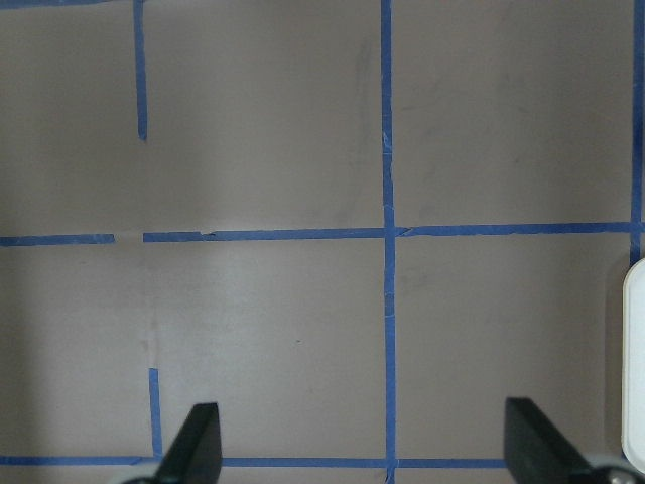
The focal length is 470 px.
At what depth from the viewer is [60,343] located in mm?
493

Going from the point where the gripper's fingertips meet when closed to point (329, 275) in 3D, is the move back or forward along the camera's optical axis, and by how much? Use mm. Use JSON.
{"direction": "forward", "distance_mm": 312}

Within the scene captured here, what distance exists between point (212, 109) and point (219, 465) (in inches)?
15.15

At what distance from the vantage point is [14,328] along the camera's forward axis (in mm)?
495

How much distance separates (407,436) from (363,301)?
147 millimetres

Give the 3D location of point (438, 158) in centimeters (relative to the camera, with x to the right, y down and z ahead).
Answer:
(11.1, -8.1, 45.7)

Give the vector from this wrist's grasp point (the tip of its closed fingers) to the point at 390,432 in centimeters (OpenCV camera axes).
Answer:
(5.6, 13.8, 32.2)

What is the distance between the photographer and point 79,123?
1.551 ft

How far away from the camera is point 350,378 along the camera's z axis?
0.48 meters

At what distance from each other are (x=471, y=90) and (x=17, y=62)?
453mm

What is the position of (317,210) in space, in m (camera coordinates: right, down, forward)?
(-0.007, -0.032, 0.467)

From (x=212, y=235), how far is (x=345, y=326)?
163 millimetres

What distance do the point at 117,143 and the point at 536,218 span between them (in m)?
0.42

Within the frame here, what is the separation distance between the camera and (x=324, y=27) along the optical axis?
1.484 feet

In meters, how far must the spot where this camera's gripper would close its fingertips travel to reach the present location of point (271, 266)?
0.32

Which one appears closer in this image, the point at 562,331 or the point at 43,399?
the point at 562,331

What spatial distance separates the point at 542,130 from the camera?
44.9 centimetres

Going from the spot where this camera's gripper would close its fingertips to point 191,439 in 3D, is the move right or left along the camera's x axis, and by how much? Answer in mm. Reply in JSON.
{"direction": "left", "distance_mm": 47}

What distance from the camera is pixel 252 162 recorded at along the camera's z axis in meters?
0.47

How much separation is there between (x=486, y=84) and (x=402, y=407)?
0.33 meters

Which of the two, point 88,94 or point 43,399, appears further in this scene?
point 43,399

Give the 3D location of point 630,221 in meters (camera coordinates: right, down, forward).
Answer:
(0.296, -0.020, 0.452)

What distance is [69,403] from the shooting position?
0.50 m

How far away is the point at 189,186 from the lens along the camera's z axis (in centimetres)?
47.2
